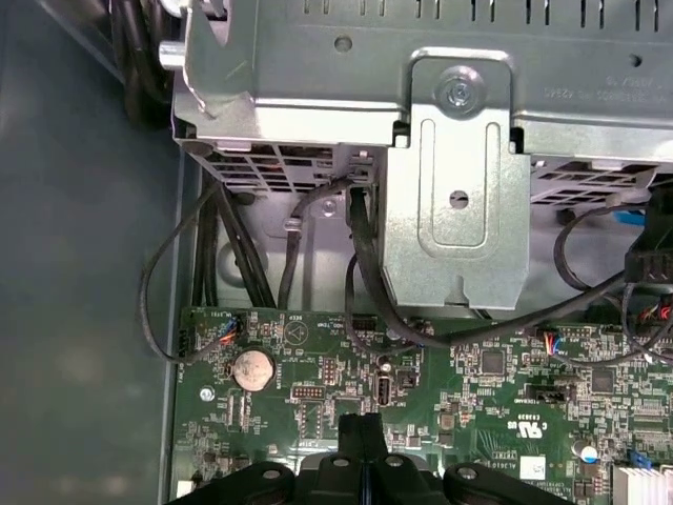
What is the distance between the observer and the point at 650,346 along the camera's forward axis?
0.663ft

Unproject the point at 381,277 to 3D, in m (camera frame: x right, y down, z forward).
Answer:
(0.016, 0.007, 0.147)

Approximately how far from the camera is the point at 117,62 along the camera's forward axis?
0.138 m

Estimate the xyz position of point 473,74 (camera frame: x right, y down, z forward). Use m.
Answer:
(0.047, -0.063, 0.141)

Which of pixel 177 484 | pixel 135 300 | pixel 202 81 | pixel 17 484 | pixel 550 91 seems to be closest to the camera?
pixel 202 81

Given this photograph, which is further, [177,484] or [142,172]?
[177,484]

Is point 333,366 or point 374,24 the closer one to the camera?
point 374,24

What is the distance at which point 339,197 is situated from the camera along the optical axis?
0.758ft

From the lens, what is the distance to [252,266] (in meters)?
0.228

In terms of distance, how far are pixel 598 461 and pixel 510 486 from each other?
0.546 feet

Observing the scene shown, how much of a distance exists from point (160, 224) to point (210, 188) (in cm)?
3.0

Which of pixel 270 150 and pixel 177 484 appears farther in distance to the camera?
pixel 177 484

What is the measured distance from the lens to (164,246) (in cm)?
18.7

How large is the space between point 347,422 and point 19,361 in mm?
98

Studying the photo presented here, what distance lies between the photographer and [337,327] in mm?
218

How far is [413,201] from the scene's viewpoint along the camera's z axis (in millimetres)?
139

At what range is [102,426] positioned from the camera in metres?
0.151

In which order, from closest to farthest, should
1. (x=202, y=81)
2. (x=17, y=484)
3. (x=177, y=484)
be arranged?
(x=202, y=81) → (x=17, y=484) → (x=177, y=484)

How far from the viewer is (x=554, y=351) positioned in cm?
20.0

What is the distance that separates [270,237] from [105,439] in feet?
0.412

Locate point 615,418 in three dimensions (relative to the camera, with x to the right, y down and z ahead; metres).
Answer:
(0.147, 0.084, 0.216)

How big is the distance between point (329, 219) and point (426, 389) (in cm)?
10.5

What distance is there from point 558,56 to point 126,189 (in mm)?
165
